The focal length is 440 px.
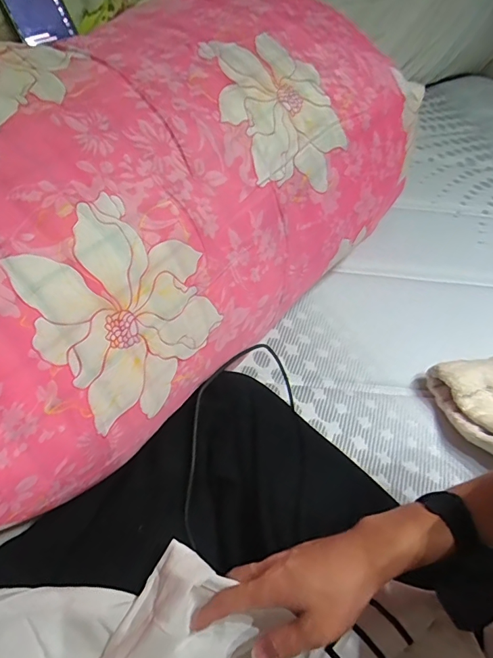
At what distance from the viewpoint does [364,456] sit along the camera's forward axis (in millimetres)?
622

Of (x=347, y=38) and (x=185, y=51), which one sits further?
(x=347, y=38)

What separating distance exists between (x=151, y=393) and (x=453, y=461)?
0.457 m

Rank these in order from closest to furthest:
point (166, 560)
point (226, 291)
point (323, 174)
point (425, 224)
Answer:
1. point (166, 560)
2. point (226, 291)
3. point (323, 174)
4. point (425, 224)

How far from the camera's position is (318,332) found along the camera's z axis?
0.756 metres

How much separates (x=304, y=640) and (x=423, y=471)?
13.86 inches

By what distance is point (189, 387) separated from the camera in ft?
1.586

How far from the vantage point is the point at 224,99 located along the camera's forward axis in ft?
1.564

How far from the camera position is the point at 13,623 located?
0.379 metres

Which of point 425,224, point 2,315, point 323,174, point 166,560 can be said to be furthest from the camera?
point 425,224

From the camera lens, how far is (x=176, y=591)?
0.370 metres

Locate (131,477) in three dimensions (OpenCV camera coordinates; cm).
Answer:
(-13.0, 16.6, 47.6)

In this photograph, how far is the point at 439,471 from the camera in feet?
2.064

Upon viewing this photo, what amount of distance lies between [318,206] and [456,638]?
1.481 ft

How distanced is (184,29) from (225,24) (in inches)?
2.16

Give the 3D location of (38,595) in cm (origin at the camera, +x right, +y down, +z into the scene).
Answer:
(-19.7, 25.2, 39.2)

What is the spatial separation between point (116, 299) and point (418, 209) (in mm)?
895

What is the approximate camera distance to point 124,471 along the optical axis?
18.94 inches

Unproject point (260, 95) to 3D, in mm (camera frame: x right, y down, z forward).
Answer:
(13, -264, 505)

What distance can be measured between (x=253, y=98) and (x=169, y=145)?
130 millimetres

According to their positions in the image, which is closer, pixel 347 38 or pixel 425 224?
pixel 347 38

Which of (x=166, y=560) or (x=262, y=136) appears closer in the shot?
(x=166, y=560)

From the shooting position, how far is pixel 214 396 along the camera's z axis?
0.505 m
